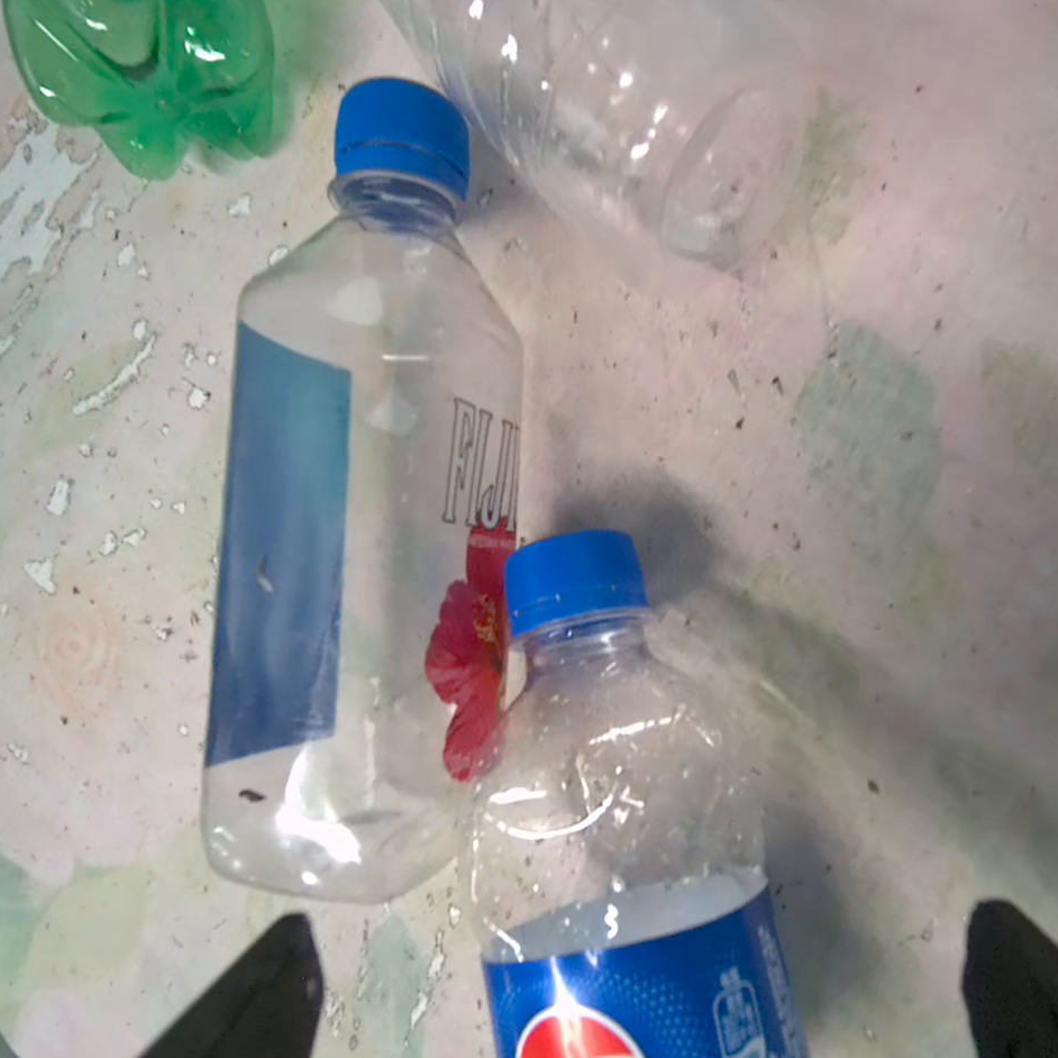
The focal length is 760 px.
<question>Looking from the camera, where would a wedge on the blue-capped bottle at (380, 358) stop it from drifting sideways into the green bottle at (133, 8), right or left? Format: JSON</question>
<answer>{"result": "left"}</answer>
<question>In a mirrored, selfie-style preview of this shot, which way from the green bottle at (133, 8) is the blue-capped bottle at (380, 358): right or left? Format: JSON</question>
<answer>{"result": "left"}</answer>
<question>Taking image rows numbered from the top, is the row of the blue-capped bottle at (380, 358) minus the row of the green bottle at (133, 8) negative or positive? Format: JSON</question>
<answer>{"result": "positive"}</answer>
